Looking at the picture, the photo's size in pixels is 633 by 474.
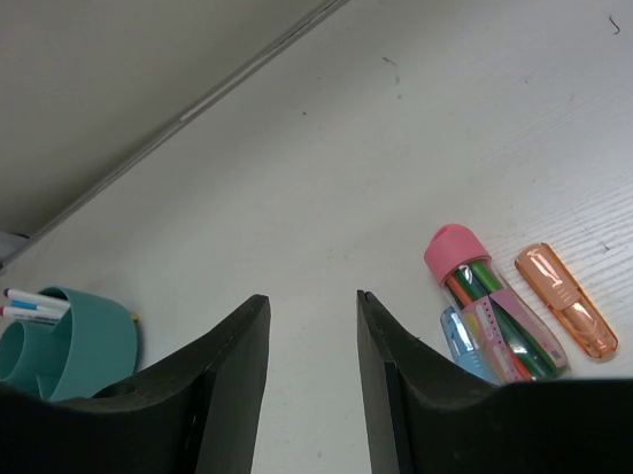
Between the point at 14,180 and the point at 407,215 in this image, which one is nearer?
the point at 407,215

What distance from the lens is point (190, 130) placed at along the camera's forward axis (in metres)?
0.64

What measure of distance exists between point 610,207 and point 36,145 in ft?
2.43

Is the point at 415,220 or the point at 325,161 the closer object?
the point at 415,220

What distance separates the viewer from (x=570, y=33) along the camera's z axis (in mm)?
362

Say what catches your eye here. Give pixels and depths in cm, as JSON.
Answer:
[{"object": "pink-capped tube", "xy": [487, 298], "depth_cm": 29.2}, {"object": "orange stick", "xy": [565, 301], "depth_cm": 29.1}, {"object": "blue stick", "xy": [464, 344], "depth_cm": 31.6}]

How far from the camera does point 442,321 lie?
33.8 centimetres

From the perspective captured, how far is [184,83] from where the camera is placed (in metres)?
0.64

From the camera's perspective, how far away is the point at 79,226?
28.56 inches

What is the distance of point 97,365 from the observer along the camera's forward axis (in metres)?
0.47

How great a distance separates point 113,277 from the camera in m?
0.62

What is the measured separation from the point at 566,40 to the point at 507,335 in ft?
0.83

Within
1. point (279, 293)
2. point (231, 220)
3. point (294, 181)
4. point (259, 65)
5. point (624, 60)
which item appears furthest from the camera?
point (259, 65)

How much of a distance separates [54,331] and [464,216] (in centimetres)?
43.0

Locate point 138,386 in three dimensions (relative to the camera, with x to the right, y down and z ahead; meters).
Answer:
(-0.030, 0.025, 0.077)

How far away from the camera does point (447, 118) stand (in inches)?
15.84

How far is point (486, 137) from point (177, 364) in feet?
1.15

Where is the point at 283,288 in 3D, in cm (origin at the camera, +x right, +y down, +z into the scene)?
(-3.2, 5.1, 44.5)
